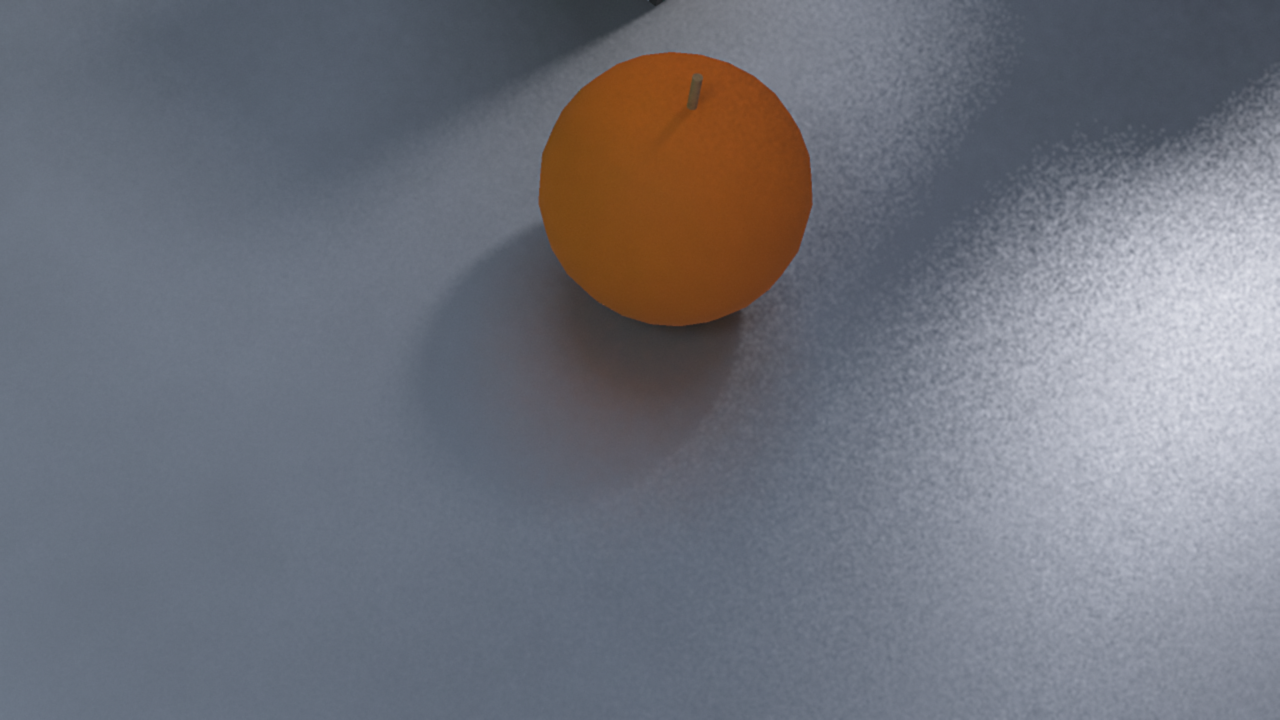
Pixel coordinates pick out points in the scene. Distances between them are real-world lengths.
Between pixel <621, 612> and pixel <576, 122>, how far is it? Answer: roughly 11.8 centimetres
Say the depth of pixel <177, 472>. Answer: roughly 41.0 centimetres
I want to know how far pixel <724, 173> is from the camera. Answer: roughly 40.1 centimetres
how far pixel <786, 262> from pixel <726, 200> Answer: roughly 3.1 centimetres
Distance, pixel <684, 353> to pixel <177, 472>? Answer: roughly 13.1 centimetres
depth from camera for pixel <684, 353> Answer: roughly 44.4 centimetres
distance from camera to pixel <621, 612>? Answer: roughly 40.3 centimetres
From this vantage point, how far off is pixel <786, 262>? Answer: roughly 42.3 centimetres
